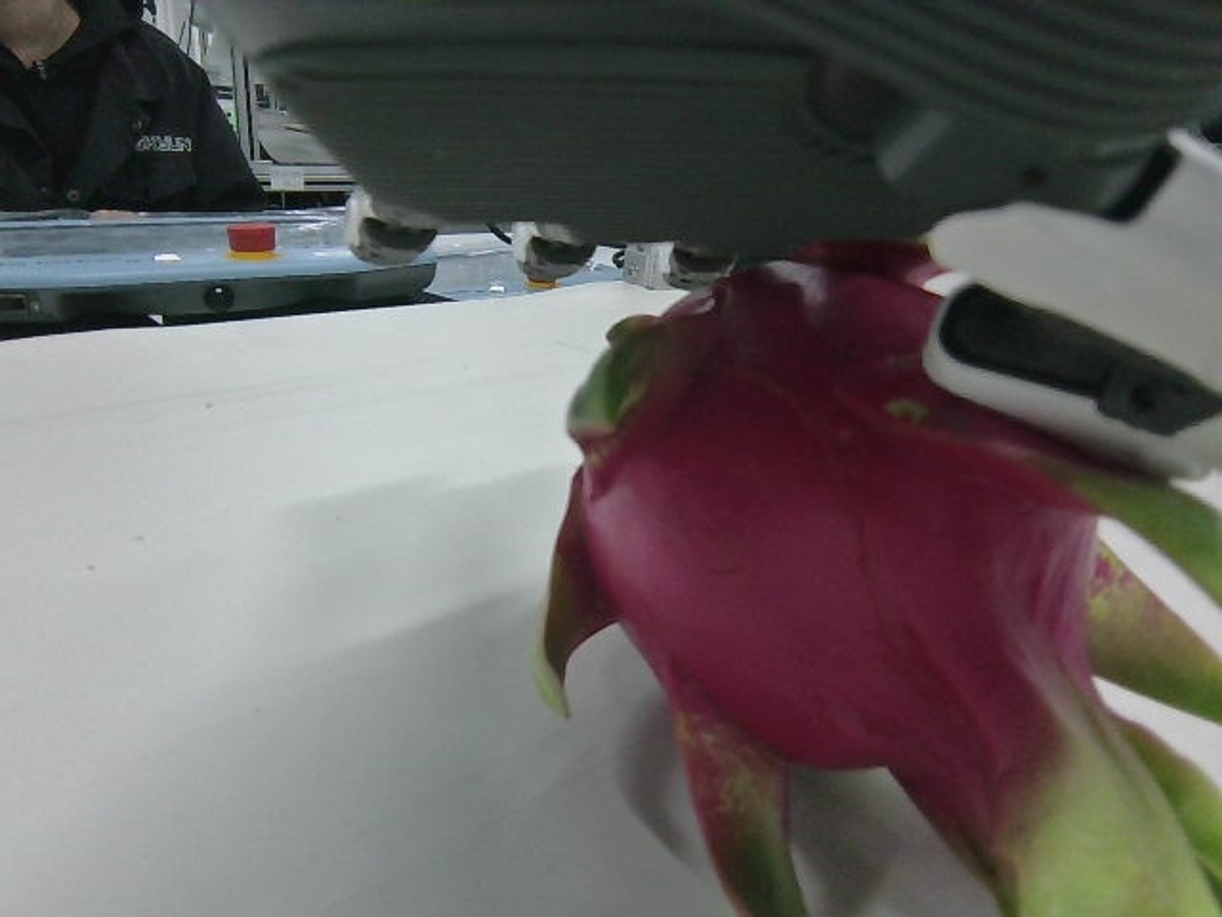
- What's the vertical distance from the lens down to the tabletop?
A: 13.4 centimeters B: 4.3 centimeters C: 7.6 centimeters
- A
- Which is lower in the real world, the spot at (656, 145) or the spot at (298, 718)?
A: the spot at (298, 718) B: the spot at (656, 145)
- A
